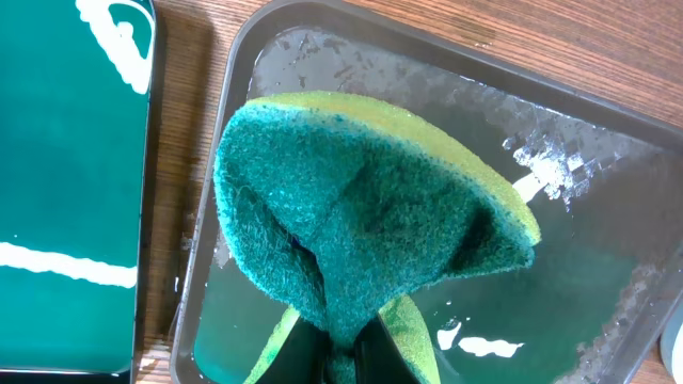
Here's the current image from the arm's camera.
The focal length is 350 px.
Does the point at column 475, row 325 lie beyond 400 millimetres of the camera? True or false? False.
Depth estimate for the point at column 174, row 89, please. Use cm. It's 20.4 centimetres away.
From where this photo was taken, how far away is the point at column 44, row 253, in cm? About 21.8 centimetres from the camera.
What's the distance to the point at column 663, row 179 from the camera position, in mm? 278 millimetres.
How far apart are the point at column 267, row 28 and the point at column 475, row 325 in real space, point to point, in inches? Approximately 10.8 inches.
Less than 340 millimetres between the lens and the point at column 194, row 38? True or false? True.
